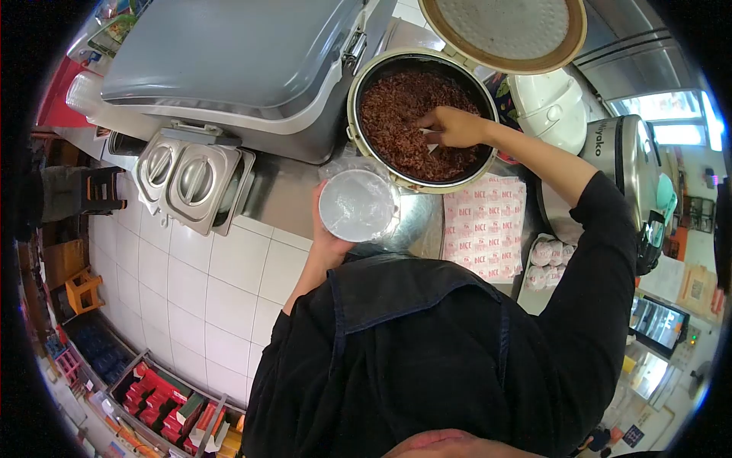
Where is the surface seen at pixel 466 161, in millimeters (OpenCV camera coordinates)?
(159, -128, 370)

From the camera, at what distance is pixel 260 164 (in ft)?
1.599

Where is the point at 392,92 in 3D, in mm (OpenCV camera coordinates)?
(34, -268, 380)

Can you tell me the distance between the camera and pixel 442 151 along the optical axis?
392mm

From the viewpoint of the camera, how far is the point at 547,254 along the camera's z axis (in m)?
0.552

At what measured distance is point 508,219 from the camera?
1.860 feet

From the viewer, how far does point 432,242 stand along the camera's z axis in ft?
1.798

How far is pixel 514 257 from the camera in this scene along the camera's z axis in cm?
58.1

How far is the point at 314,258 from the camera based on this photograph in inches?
14.11

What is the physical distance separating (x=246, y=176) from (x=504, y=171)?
641mm

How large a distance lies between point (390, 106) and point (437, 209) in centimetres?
26.9

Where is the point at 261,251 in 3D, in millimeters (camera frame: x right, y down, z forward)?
(-697, 95, 1325)

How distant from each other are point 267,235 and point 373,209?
1162 millimetres

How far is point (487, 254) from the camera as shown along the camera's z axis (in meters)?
0.573

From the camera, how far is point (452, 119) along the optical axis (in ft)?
0.966
